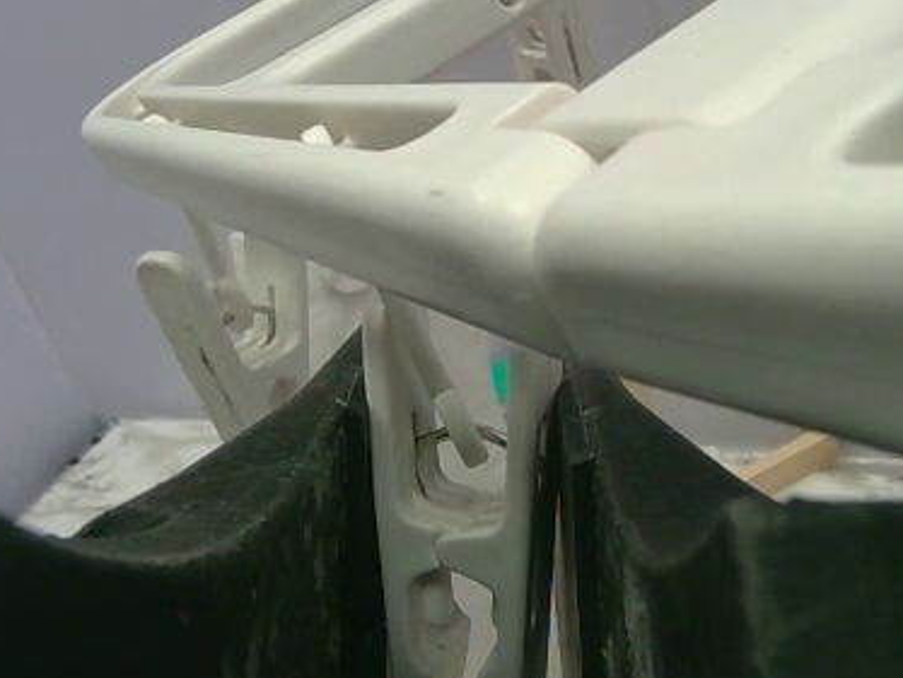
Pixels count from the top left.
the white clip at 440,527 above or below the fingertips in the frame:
below
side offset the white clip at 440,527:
0.003 m to the left
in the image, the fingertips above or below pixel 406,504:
above
